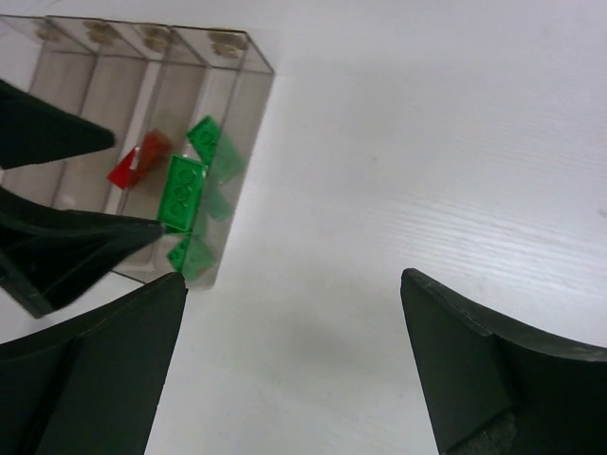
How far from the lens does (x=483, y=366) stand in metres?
0.082

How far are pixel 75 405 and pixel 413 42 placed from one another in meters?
0.356

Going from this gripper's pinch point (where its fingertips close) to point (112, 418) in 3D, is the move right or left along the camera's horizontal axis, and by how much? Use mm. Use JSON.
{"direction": "left", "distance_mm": 43}

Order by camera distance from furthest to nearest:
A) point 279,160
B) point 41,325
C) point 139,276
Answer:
point 41,325 > point 139,276 > point 279,160

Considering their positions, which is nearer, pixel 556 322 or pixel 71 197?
pixel 556 322

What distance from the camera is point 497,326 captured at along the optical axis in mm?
87

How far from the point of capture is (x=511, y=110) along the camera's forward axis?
0.987 feet

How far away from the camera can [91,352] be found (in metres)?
0.084

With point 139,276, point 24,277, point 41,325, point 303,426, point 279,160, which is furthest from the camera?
point 41,325

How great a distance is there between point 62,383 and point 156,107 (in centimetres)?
38.9

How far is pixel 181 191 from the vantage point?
34.8 cm

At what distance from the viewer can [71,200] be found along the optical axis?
1.401ft

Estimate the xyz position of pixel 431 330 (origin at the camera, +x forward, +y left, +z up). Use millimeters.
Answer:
(115, -39, -31)

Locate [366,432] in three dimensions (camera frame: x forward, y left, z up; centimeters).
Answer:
(30.4, -5.0, -16.5)

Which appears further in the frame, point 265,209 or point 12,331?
point 12,331

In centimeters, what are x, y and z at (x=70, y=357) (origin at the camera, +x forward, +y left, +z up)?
(7.6, 4.8, -2.6)

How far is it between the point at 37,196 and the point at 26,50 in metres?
0.200

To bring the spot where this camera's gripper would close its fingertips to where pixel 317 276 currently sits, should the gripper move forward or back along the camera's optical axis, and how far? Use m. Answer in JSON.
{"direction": "forward", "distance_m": 0.183}

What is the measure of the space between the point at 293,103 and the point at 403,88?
102 millimetres

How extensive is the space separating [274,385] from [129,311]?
25.7cm

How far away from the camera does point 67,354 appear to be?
76 millimetres

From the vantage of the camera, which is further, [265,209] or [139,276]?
[139,276]

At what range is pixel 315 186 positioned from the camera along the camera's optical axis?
0.343 m

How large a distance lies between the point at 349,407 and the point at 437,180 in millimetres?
202

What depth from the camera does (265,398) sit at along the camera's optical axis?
332mm

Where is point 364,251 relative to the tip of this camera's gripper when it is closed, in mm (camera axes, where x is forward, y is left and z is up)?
(173, -56, 1)

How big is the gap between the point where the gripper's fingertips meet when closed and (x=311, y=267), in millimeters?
186
